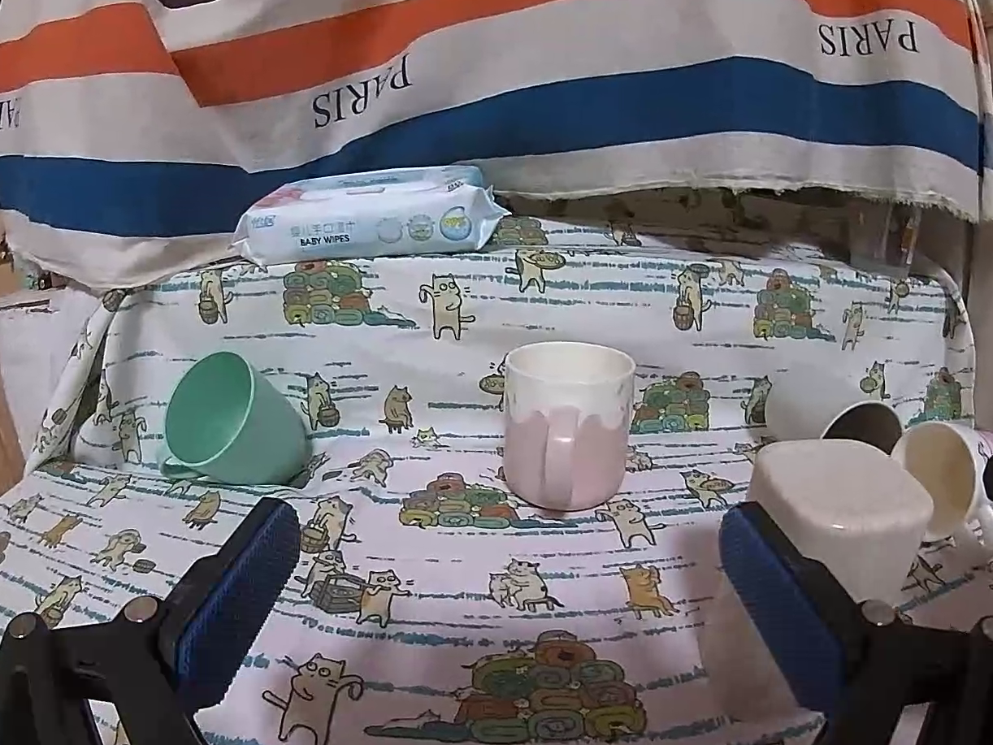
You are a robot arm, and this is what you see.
1. With the gripper camera view in mind, would the pink-and-white mug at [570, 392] be wider than 0.2 m? (yes/no)
no
2. Which vertical direction in the frame gets the green cup over to the striped cloth at [235, 7]?
up
3. Picture-wise, does getting the pink-and-white mug to the striped cloth at [235, 7] require moving it down or up?
up
4. one word, left or right: which side of the green cup is the pink-and-white mug on in the picture?
right
5. If the pink-and-white mug were picked up and set down at the striped cloth at [235, 7], which way would it have moved across the image: left or right?
left
